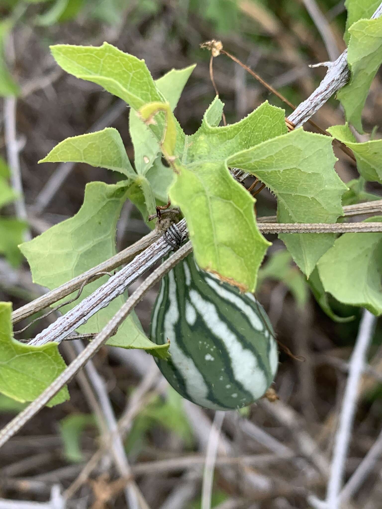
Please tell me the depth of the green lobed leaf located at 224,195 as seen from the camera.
From the viewpoint of this photo, the green lobed leaf located at 224,195 is 0.155 m away.
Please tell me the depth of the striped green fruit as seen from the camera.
From the viewpoint of this photo, the striped green fruit is 0.190 m away.
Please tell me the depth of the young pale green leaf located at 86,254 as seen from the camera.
From the viewpoint of this photo, the young pale green leaf located at 86,254 is 0.196 m away.
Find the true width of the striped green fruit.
The width across the striped green fruit works out to 0.031 m.
